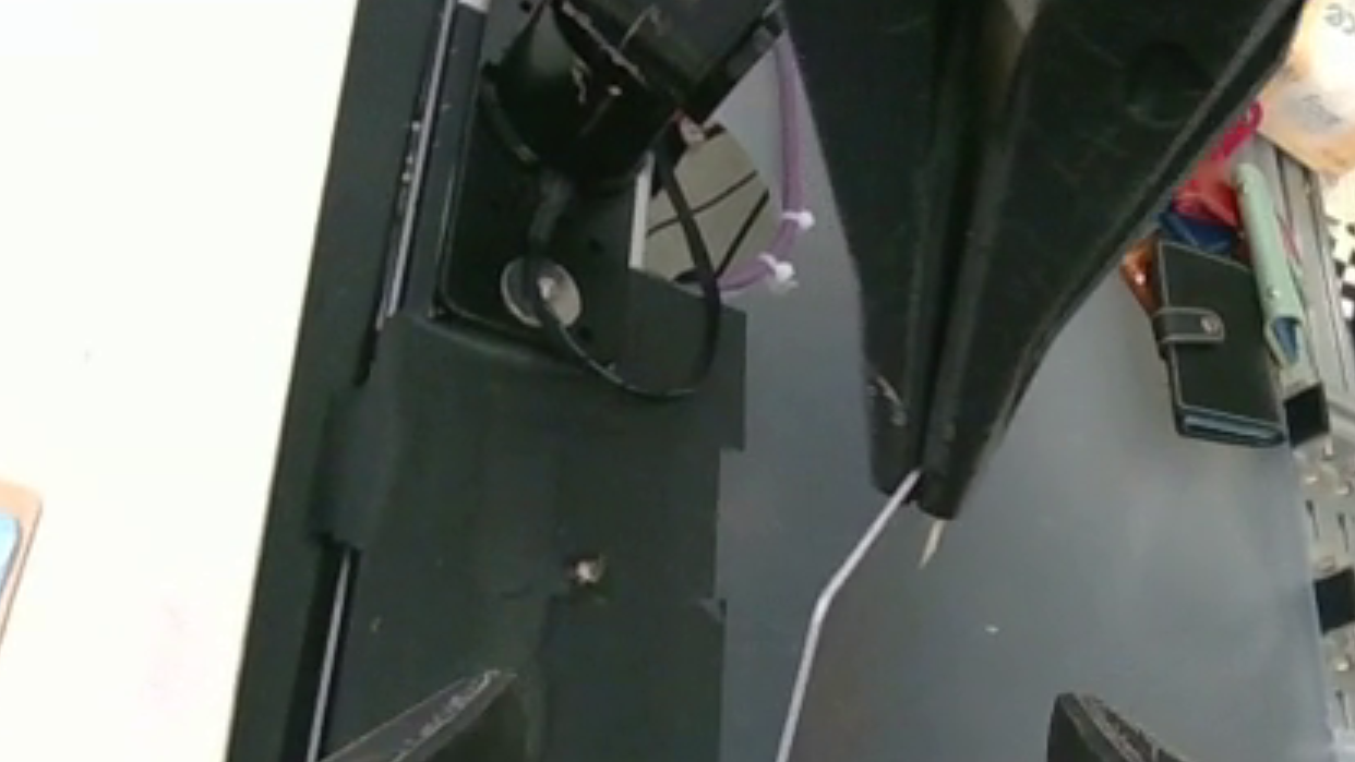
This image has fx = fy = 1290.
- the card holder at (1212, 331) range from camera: 26.8 in
